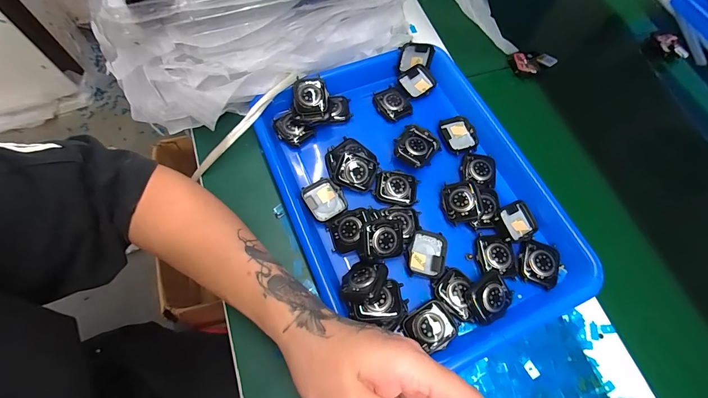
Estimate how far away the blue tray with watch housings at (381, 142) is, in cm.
33.7
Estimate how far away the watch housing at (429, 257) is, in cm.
31.6
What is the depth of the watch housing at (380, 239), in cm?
30.6
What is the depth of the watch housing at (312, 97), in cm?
35.9
